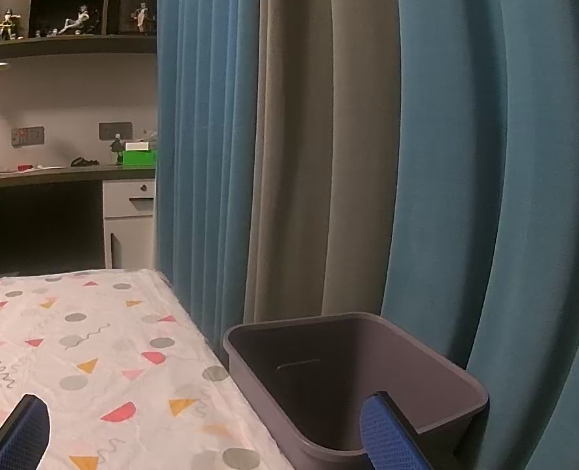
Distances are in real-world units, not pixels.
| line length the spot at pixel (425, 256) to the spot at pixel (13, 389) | 49 cm. |
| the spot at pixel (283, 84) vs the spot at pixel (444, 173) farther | The spot at pixel (283, 84). |
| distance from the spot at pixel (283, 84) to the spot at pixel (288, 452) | 50 cm. |
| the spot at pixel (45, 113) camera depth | 170 cm. |
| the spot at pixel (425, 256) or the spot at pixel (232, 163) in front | The spot at pixel (425, 256). |
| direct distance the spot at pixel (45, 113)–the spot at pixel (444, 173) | 196 cm. |
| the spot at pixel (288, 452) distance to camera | 30 cm. |
